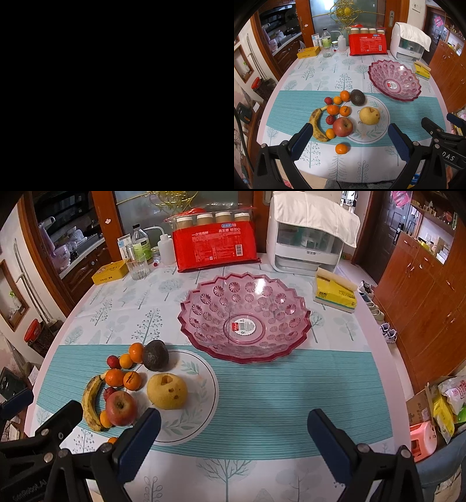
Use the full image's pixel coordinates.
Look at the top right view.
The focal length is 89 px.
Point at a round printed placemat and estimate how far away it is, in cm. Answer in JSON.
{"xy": [380, 135], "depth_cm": 28.9}
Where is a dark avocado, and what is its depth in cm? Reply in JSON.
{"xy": [357, 97], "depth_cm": 32.5}
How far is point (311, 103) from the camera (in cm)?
37.1
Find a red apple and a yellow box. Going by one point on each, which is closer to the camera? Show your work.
Red apple: pixel (343, 126), depth ≈ 25.9 cm
Yellow box: pixel (308, 52), depth ≈ 58.0 cm
Depths: 25.9 < 58.0
Answer: red apple
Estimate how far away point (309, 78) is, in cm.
46.1
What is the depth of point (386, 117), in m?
0.326
